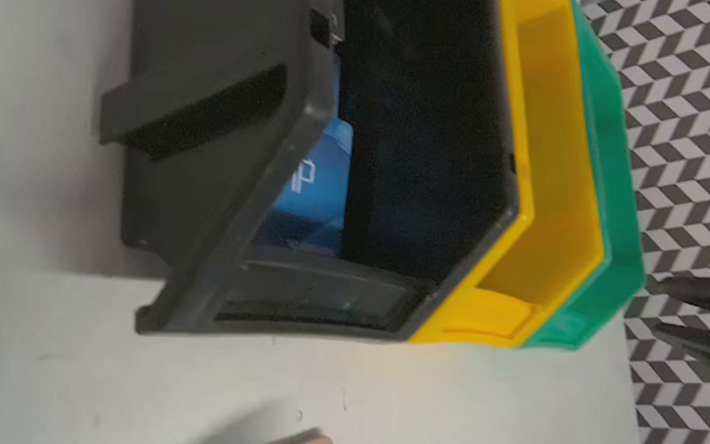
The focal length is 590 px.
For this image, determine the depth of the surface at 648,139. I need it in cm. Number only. 81.1
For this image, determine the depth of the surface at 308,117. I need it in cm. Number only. 12.0
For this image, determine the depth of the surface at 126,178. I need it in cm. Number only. 16.0
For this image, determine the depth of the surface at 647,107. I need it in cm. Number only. 81.4
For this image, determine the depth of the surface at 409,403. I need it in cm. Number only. 29.7
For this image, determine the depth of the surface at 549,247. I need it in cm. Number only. 33.6
